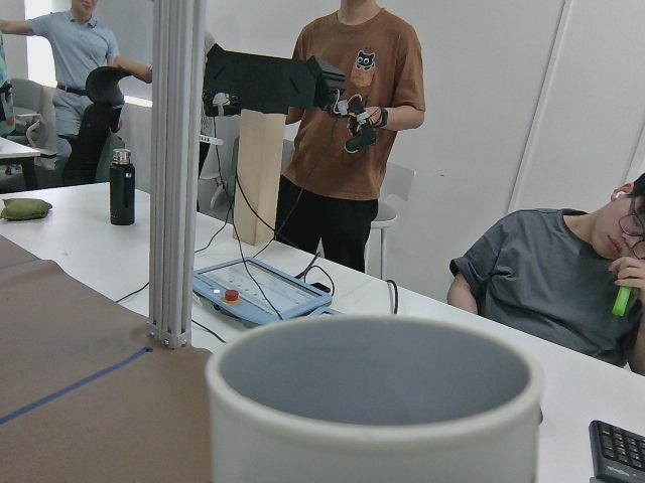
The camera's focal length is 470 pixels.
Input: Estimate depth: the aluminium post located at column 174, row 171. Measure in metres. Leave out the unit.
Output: 0.603
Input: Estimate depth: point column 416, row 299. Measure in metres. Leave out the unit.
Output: 1.209
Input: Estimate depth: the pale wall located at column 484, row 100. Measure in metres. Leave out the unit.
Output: 2.202
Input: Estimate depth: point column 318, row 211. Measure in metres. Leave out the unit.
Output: 1.750
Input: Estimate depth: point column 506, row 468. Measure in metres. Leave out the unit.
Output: 0.104
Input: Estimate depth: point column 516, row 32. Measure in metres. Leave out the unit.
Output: 2.068
